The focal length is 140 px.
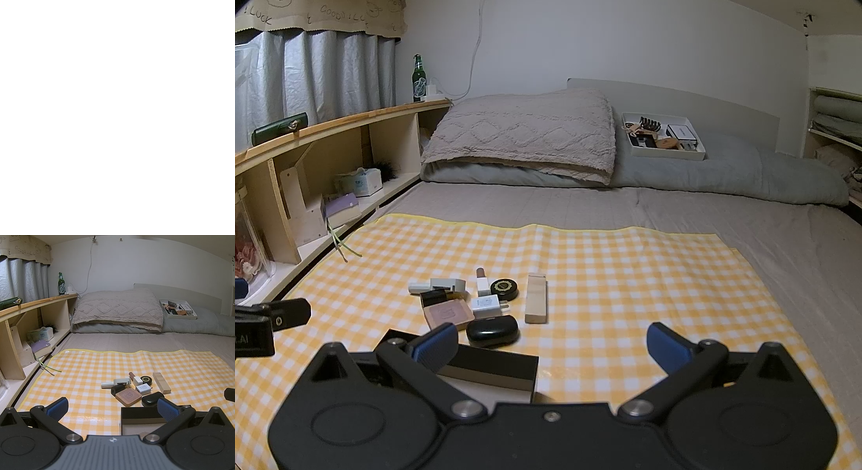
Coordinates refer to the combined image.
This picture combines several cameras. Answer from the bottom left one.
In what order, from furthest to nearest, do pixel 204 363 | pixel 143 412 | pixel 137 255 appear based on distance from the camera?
pixel 137 255 > pixel 204 363 > pixel 143 412

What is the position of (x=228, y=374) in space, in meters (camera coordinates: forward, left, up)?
(0.544, -0.605, -0.097)

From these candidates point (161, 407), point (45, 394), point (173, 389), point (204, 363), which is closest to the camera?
point (161, 407)

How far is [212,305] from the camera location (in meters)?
1.306

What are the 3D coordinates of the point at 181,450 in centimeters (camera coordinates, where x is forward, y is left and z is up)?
(4.3, -2.9, -4.2)

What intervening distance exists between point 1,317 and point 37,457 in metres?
0.478

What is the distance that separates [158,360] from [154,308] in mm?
520

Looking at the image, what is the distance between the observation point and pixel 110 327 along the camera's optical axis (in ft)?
3.434

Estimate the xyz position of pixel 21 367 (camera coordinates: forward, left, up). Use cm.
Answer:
(43.0, 37.8, -4.8)

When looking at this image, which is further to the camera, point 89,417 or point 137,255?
point 137,255

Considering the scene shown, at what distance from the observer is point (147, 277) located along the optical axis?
1.228m

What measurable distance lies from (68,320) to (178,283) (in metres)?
1.206

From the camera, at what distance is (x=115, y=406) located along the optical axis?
0.405 meters

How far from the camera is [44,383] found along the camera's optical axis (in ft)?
1.539

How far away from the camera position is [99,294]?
3.526 ft

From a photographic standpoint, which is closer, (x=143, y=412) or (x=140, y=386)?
(x=143, y=412)

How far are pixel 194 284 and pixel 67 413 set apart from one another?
1677 millimetres

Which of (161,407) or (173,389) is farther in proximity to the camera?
(173,389)

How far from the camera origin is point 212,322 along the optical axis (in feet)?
3.610

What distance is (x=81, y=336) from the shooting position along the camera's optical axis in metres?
0.977

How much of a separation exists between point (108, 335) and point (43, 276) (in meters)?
0.945

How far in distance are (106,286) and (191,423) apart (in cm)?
140.0

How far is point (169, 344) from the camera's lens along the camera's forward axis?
0.884 m
